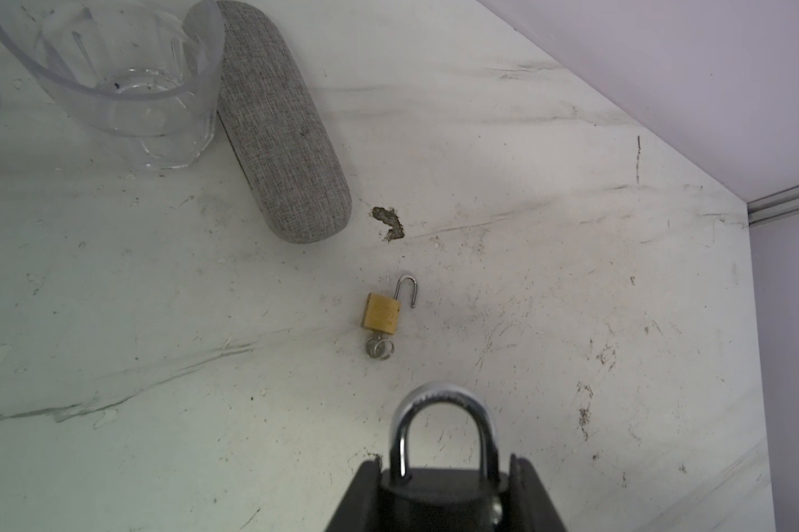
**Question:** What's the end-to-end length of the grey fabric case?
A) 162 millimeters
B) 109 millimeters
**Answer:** A

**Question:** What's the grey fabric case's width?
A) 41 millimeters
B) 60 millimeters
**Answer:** B

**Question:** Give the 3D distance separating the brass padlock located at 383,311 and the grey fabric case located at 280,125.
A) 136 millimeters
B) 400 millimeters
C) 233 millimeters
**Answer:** A

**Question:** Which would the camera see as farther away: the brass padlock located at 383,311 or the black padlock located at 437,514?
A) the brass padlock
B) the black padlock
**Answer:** A

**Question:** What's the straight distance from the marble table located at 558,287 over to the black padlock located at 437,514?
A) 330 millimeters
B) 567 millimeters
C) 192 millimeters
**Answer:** A

